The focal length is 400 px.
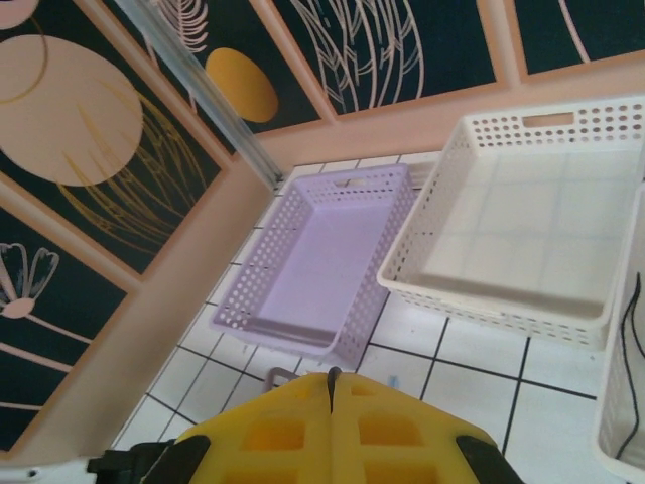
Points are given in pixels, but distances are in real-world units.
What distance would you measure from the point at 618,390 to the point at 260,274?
1.740 feet

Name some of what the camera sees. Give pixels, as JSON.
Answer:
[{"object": "black cable", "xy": [626, 353]}]

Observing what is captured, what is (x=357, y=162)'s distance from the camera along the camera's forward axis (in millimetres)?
862

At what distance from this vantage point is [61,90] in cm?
68.2

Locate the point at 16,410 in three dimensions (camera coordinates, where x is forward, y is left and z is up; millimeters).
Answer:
(647, 502, -270)

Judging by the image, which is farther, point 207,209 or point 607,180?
point 207,209

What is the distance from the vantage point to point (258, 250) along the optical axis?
718 millimetres

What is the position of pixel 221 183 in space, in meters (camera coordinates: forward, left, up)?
(0.940, 0.239, 0.149)

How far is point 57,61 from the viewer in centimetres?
67.6

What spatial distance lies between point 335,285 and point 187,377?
0.31 m

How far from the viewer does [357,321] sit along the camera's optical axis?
53.1 centimetres

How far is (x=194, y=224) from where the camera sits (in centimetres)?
88.8

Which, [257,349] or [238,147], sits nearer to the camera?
[257,349]

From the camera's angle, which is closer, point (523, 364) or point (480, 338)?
point (523, 364)

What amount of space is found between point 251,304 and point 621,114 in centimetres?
61.2

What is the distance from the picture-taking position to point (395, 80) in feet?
2.22

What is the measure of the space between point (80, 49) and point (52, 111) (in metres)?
0.12

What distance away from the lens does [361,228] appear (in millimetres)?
717
